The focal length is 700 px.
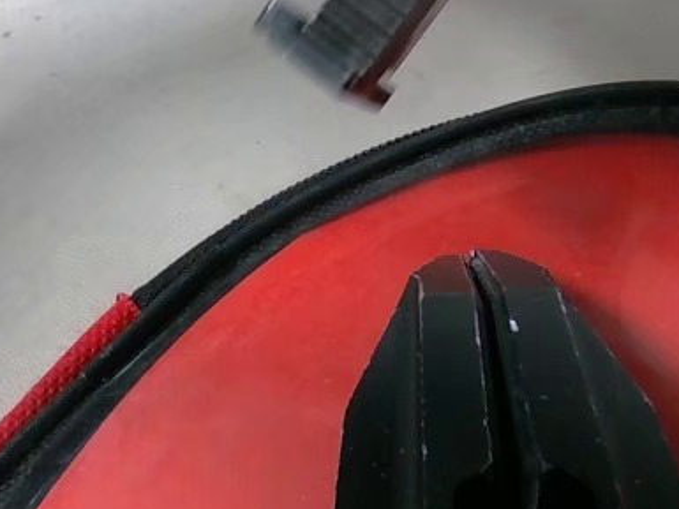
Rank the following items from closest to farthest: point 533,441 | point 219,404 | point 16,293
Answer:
point 533,441
point 219,404
point 16,293

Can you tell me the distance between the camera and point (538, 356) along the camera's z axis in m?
0.07

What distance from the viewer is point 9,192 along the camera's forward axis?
148 millimetres

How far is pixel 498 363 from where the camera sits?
0.235 feet

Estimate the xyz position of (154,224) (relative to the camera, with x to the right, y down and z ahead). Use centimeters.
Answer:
(-3.6, -0.6, 13.9)

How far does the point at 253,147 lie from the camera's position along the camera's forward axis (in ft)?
0.48

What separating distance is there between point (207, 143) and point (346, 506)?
10.0cm

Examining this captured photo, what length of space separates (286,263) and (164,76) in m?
0.07

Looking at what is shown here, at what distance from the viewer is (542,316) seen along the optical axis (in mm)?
76

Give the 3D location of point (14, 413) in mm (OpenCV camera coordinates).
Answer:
(-46, 23, 104)

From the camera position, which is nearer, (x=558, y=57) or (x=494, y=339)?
(x=494, y=339)

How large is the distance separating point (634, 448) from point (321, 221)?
6.4 cm

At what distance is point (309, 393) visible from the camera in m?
0.10

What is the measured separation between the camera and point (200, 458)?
0.10 metres

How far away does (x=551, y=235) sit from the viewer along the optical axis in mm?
106

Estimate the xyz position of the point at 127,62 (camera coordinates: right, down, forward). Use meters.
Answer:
(-0.049, -0.045, 0.163)

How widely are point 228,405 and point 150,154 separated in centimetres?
6.9

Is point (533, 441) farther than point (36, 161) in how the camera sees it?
No

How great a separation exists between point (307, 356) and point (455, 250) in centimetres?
2.8

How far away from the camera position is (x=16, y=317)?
0.13 metres

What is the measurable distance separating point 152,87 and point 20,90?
0.104ft

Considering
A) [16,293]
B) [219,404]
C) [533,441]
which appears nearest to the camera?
[533,441]
